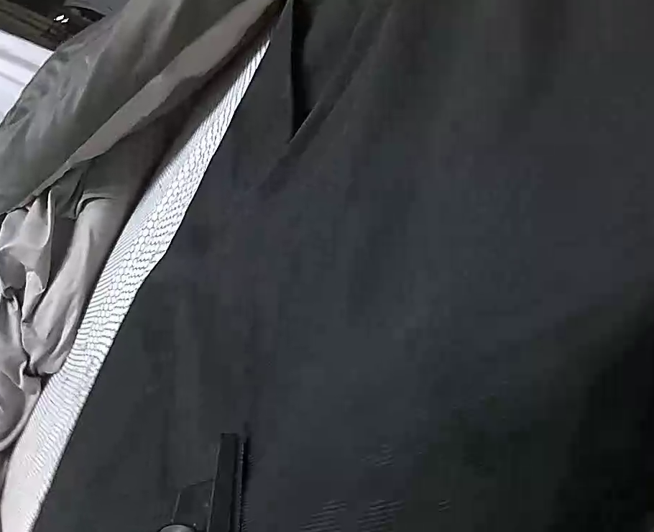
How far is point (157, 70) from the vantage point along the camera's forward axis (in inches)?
16.10

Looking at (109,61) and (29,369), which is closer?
(109,61)

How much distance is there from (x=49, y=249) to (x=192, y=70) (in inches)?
14.05

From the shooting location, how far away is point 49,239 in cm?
56.3

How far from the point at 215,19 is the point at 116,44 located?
4.13 inches

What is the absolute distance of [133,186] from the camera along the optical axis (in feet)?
1.933

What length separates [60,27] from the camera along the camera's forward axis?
2.585 meters

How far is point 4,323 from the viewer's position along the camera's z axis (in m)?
0.579

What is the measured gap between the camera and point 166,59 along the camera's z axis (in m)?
0.403

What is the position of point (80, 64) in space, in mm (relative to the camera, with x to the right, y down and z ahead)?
(-252, -234, 393)

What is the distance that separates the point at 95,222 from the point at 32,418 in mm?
375

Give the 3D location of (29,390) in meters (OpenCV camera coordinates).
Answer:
(-0.494, 0.198, 0.596)

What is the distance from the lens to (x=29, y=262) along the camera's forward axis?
1.821 feet

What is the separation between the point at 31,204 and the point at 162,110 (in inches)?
9.79

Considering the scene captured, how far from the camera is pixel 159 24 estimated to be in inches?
14.84

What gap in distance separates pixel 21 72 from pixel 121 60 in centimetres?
131.2

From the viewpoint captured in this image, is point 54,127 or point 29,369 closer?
point 54,127

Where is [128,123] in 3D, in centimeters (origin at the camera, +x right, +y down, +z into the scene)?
(-21.6, -17.0, 44.9)

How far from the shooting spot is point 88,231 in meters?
0.579

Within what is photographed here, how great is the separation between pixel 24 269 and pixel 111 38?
39.9 cm
